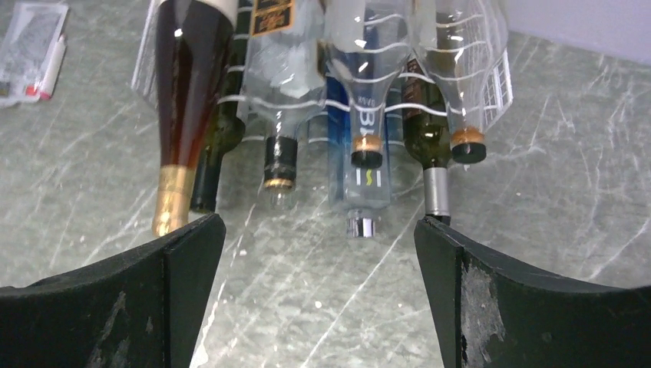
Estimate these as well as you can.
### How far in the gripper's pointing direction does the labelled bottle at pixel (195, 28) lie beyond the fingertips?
0.229 meters

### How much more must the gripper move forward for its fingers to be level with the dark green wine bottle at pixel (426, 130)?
0.224 meters

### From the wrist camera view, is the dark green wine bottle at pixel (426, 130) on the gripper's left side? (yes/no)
no

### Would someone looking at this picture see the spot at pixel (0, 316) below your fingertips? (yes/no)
yes

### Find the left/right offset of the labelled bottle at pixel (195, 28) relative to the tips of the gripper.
0.123 meters to the left

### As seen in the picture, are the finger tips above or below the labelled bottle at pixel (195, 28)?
below

